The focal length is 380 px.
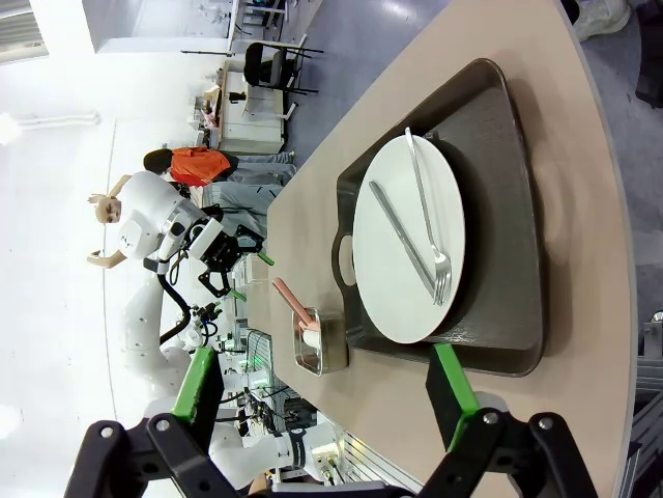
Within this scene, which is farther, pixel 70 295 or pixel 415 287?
pixel 70 295

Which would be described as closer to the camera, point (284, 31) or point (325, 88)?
point (325, 88)

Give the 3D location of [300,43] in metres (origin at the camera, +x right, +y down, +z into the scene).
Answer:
(-0.350, -2.316, 3.666)

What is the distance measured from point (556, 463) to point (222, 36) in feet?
17.884

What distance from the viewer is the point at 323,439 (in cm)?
106.5

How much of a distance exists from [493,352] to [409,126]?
0.920ft

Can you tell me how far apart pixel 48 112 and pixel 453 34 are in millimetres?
5550

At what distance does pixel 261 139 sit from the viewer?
417.8 cm

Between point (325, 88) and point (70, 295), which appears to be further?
point (70, 295)

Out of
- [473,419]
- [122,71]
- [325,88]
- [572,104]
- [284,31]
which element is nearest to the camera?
[473,419]

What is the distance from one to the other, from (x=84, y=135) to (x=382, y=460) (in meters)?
5.181

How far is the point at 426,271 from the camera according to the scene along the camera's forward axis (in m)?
0.426

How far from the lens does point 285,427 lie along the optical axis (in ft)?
6.867

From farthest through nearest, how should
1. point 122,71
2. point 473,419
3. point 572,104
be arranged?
1. point 122,71
2. point 572,104
3. point 473,419

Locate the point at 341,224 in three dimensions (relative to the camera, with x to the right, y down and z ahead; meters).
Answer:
(0.014, -0.051, 0.638)

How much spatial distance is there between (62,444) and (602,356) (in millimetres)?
5684

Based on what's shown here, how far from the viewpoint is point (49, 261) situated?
382.5 cm

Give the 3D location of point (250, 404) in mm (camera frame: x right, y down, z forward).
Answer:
(-568, 1024, 2404)

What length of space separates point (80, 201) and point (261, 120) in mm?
2573

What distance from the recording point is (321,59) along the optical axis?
10.364 ft

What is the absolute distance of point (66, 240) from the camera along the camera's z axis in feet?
12.941

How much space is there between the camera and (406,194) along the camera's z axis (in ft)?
1.507

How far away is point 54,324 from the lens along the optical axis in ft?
12.442
